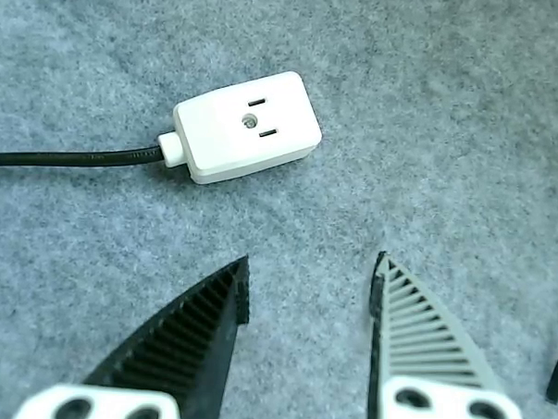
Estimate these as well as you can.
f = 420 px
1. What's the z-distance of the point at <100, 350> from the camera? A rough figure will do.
0.14 m
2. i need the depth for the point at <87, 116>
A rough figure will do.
0.16 m
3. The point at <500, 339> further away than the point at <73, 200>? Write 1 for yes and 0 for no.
1
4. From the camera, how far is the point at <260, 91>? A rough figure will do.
0.15 m
